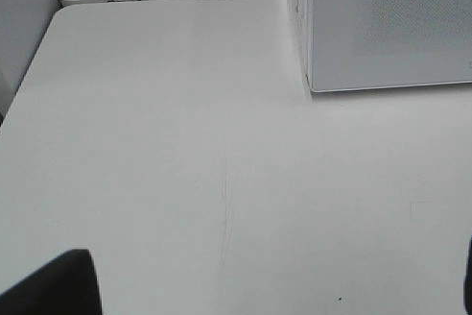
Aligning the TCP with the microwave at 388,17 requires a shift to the right.
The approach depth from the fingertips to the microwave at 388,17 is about 37.5 centimeters.
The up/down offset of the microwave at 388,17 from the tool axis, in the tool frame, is 3.7 centimeters up.
